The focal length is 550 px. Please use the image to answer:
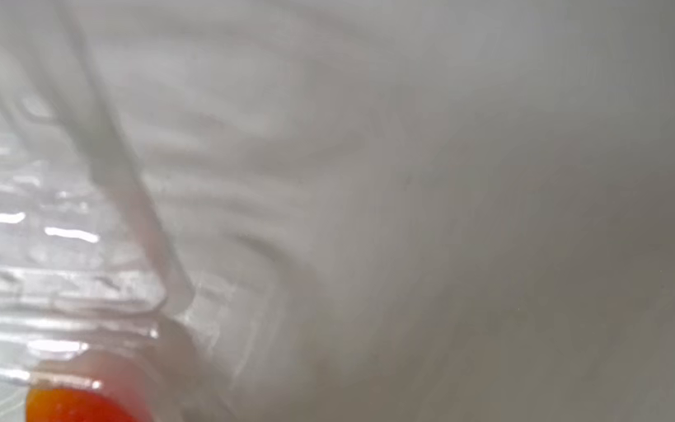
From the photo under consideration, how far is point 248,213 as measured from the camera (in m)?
0.100

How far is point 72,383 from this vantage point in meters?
0.100

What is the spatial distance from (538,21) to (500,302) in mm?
42

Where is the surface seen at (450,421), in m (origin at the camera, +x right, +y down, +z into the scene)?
(0.019, 0.037, 0.112)

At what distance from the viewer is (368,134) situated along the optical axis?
10.0 centimetres

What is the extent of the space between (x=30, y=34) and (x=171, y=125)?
0.029 meters

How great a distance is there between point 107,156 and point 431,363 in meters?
0.068

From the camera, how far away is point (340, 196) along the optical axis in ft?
0.332

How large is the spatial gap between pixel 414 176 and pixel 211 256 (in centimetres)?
3.7

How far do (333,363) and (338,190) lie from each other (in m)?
0.031

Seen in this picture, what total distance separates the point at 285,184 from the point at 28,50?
5.0 cm

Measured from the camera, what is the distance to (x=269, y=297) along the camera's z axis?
10.3cm

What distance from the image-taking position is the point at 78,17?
0.291 ft

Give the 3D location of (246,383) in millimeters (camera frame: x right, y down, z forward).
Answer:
(-18, 31, 106)

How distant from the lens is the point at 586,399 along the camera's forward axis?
0.114 meters

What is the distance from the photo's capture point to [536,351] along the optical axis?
0.364ft

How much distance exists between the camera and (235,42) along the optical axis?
94 mm

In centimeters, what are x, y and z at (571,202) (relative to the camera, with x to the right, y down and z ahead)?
(3.5, -0.1, 10.6)
